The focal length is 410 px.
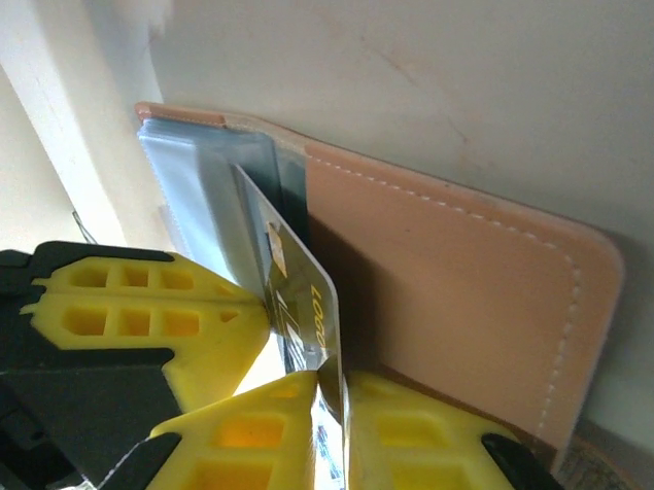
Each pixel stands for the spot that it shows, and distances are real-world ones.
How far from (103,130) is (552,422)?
0.262 meters

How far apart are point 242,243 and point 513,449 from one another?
0.090m

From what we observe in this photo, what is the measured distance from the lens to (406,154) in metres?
0.073

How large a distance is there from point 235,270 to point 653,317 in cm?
11.1

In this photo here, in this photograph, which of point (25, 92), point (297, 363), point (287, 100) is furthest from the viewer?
point (25, 92)

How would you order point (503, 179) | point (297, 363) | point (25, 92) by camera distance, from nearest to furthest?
point (503, 179) < point (297, 363) < point (25, 92)

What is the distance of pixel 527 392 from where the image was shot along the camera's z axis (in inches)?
2.64

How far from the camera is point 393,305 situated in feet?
0.278

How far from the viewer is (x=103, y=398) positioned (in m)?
0.099

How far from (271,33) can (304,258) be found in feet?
0.160

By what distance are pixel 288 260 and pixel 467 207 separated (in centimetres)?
4.4

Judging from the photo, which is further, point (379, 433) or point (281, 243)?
point (281, 243)

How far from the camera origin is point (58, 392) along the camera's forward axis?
93 mm

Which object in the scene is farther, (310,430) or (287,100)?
(287,100)

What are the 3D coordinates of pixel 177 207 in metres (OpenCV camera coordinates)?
(-0.054, -0.014, 0.146)

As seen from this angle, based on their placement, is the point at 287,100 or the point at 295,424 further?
the point at 287,100

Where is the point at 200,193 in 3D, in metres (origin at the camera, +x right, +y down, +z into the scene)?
(-0.039, -0.016, 0.125)

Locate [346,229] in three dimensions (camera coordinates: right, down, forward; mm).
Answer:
(4, -3, 85)

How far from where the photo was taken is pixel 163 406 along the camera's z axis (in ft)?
0.349

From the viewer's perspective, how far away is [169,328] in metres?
0.116

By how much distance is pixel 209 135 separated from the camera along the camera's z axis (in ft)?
0.375

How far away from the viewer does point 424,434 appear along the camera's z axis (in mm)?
72

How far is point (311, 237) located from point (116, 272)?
2.67 inches
